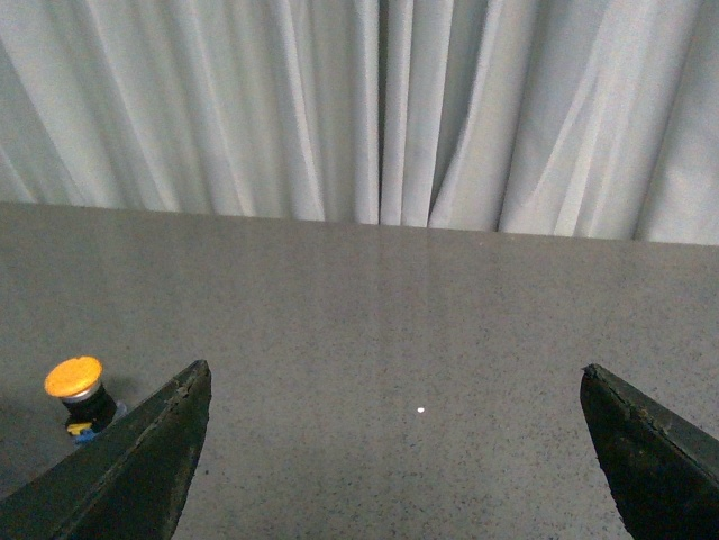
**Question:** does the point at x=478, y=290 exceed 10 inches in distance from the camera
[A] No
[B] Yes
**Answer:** B

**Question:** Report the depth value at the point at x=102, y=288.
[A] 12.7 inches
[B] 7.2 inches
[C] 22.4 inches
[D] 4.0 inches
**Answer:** C

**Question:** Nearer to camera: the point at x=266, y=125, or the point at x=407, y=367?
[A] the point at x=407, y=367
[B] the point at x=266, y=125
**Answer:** A

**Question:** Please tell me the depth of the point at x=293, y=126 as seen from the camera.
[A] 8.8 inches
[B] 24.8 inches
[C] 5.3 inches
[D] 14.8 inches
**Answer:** B

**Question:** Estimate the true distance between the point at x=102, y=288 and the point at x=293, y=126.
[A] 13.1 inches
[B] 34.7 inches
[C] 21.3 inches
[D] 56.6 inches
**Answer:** A

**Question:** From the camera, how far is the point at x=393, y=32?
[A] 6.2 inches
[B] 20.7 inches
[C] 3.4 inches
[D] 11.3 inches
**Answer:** B

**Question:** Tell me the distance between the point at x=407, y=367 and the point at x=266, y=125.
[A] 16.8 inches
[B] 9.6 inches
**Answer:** A

